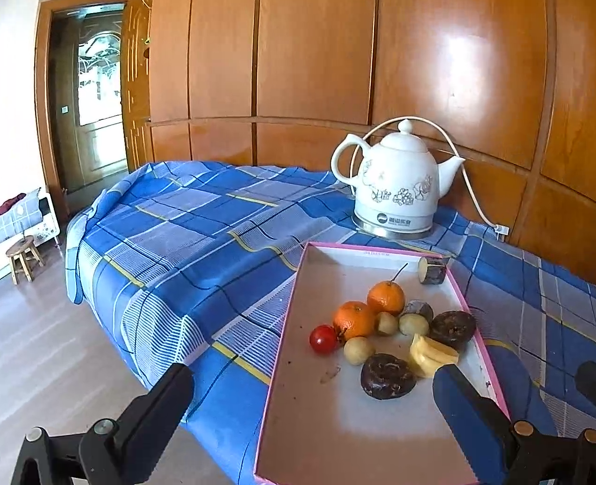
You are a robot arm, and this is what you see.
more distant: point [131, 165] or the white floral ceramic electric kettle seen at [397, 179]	point [131, 165]
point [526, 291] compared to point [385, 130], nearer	point [526, 291]
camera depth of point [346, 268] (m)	0.374
